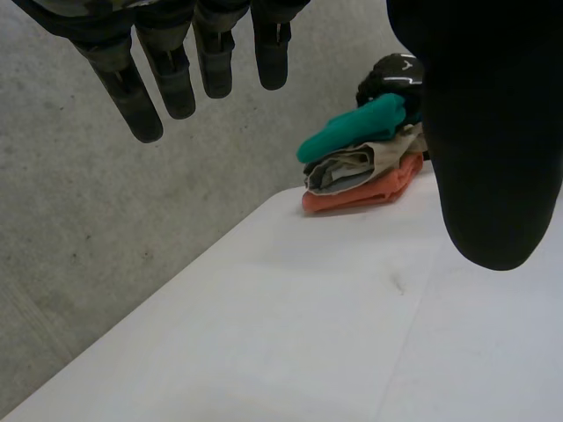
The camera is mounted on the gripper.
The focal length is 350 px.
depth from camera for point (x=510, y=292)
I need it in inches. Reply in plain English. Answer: In this image, the depth of point (x=510, y=292) is roughly 13 inches.
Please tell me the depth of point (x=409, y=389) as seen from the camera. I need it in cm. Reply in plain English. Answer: The camera sees point (x=409, y=389) at a depth of 28 centimetres.
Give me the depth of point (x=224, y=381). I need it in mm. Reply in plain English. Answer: Point (x=224, y=381) lies at roughly 381 millimetres from the camera.
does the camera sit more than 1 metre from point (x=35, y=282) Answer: no
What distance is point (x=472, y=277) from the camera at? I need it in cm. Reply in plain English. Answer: In camera coordinates, point (x=472, y=277) has a depth of 37 centimetres.
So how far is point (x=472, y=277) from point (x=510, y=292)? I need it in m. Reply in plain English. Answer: Point (x=510, y=292) lies at a distance from point (x=472, y=277) of about 0.04 metres.
